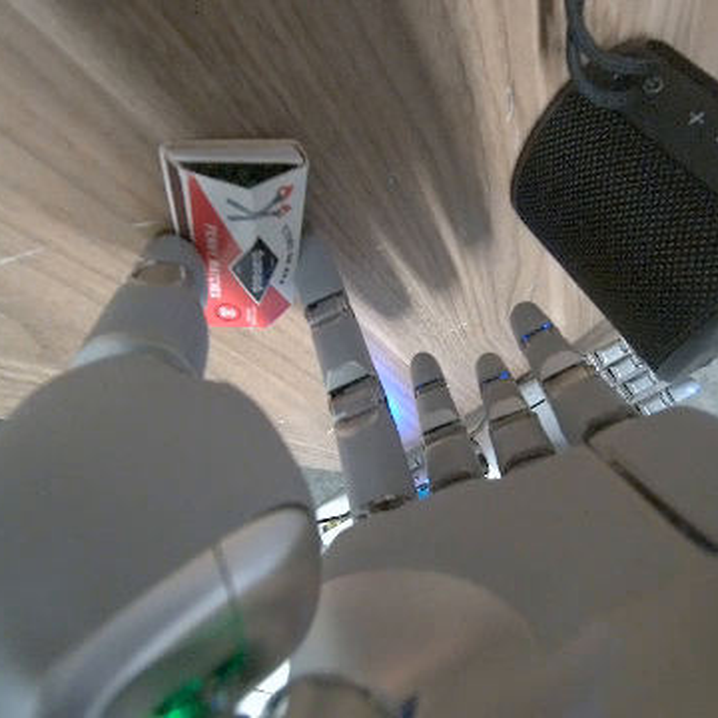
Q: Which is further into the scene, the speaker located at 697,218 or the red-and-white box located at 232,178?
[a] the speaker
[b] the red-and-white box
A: [a]
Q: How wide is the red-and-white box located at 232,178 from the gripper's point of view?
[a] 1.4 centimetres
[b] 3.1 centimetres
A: [b]
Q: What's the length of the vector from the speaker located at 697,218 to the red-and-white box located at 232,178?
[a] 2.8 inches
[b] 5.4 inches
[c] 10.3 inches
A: [b]
